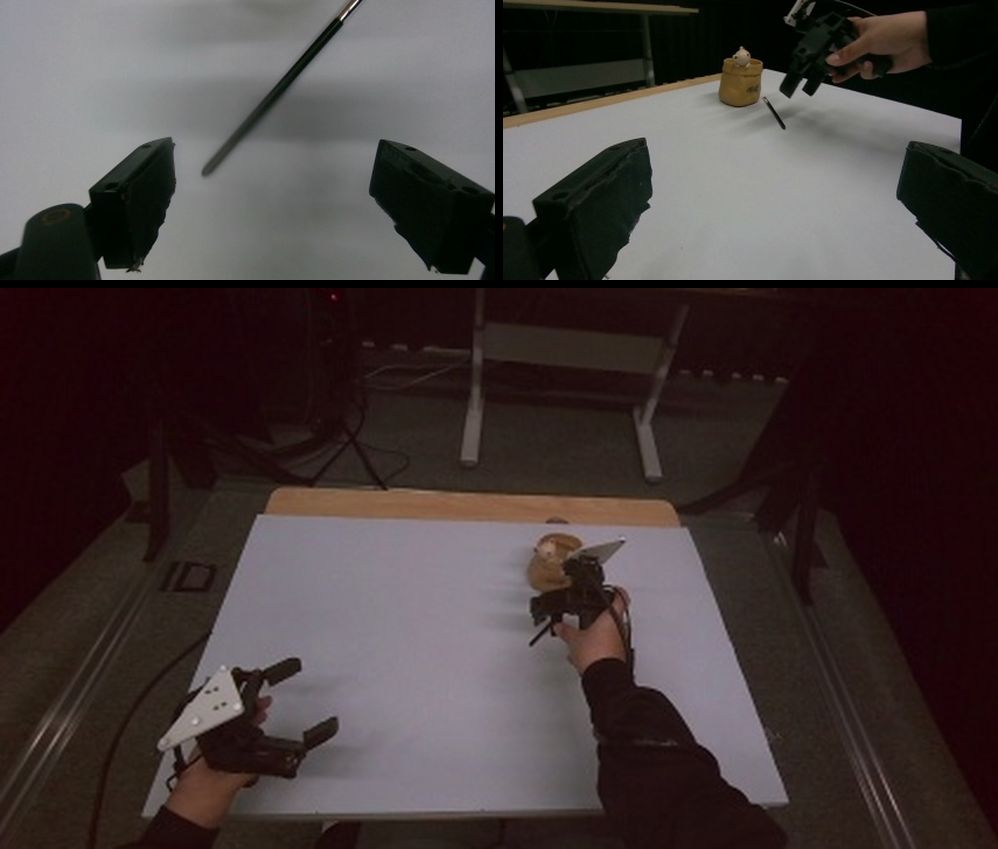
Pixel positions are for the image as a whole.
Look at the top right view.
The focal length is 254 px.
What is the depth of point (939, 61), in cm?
30.1
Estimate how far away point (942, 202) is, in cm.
7.3
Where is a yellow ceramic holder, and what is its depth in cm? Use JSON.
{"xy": [740, 82], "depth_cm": 46.1}
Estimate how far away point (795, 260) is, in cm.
20.1
